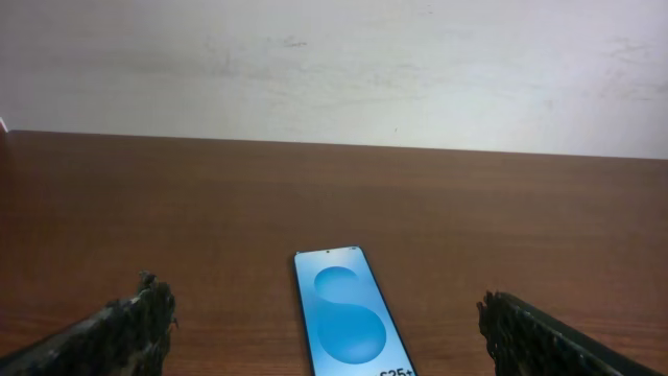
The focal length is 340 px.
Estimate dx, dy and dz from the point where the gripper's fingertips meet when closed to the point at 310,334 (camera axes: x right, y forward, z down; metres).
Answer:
(-0.019, 0.179, 0.085)

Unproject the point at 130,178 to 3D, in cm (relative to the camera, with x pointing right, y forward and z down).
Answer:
(-29.5, 48.6, -1.6)

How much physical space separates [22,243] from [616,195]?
0.790m

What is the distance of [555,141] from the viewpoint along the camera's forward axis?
2.087 ft

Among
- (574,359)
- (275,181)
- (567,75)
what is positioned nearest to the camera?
(574,359)

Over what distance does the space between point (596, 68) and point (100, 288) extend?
76.9 cm

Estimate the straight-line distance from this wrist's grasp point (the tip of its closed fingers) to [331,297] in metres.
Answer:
0.222

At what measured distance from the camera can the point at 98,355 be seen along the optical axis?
0.234 ft

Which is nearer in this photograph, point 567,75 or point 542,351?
point 542,351

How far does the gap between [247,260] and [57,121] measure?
519 mm

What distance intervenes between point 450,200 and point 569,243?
0.496 feet

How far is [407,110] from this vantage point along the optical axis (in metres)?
0.603

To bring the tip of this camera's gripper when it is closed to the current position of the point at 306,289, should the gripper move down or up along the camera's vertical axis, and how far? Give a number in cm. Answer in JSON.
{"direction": "down", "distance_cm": 6.0}

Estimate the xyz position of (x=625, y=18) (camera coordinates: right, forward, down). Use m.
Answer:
(0.459, 0.531, -0.269)

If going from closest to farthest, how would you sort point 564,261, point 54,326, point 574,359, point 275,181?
point 574,359 < point 54,326 < point 564,261 < point 275,181

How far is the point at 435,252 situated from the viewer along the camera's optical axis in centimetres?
38.3

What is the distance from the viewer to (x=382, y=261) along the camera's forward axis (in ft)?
1.196

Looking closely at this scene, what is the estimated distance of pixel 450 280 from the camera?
0.347 meters

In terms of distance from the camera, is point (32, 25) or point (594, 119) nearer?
point (32, 25)

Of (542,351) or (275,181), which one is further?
(275,181)

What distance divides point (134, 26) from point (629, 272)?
75.1 cm

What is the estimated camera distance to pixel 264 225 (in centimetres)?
41.0

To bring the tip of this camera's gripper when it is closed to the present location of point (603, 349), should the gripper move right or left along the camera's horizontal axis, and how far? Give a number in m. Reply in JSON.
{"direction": "right", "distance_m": 0.053}

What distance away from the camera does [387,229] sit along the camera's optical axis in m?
0.416

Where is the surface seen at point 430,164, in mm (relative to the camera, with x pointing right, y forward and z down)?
(163, 582, -42)

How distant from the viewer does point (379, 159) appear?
1.928ft
